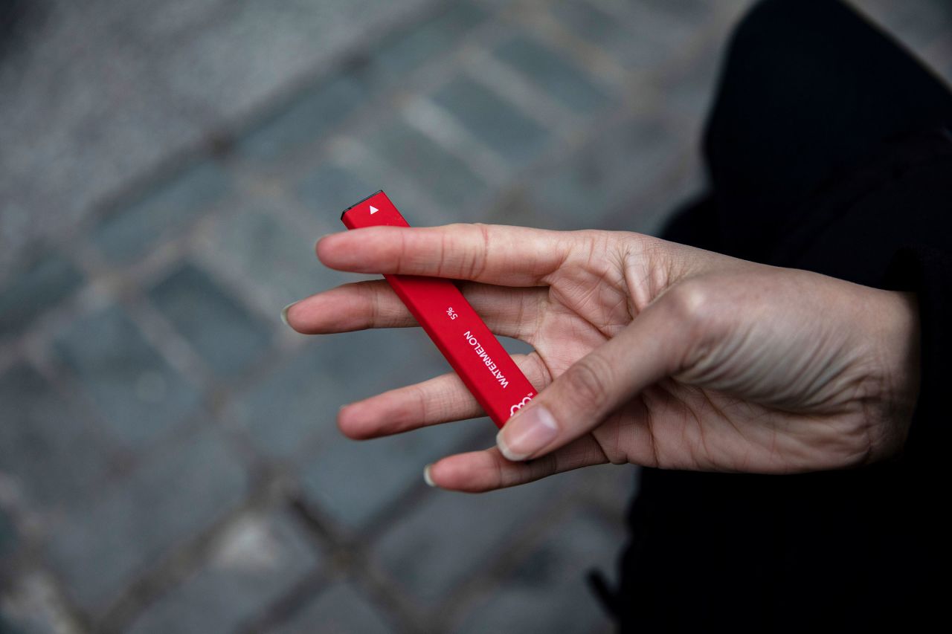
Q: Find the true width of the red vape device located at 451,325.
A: 0.6 inches
